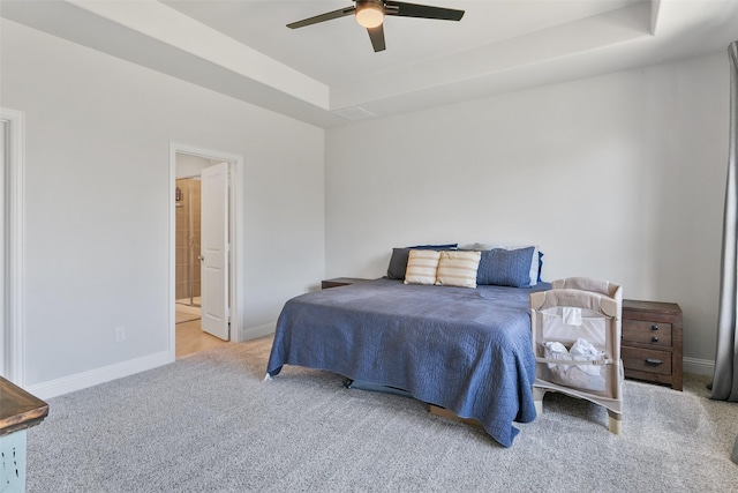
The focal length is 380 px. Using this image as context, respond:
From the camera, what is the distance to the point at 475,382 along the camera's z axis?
6.93ft

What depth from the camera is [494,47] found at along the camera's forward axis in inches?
133

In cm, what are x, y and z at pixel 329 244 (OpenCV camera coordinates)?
(-55, -3, 526)

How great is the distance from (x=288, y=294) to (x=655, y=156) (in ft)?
13.1

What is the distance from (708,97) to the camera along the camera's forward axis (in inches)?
119

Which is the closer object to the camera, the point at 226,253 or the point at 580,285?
the point at 580,285

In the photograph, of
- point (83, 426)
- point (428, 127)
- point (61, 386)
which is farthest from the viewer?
point (428, 127)

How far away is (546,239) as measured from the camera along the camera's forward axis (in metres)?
3.72

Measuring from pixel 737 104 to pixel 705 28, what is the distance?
571 mm

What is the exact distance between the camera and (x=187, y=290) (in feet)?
19.9

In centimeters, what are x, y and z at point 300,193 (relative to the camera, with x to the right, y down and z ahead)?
(-88, -68, 489)

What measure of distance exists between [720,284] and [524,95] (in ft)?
7.51

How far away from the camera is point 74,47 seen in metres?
2.84

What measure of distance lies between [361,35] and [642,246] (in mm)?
2986

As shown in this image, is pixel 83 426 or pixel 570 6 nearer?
pixel 83 426

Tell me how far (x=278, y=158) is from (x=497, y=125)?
2498mm

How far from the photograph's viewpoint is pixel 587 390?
2.21m

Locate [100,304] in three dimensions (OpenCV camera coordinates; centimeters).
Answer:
(-213, 46, 304)

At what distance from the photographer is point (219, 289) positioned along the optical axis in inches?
169

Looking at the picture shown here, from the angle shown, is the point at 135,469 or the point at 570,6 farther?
the point at 570,6

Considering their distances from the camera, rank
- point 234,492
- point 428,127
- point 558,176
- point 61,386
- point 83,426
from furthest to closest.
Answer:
point 428,127, point 558,176, point 61,386, point 83,426, point 234,492

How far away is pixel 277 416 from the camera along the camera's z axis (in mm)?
2404

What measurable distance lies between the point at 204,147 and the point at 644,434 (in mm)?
4067
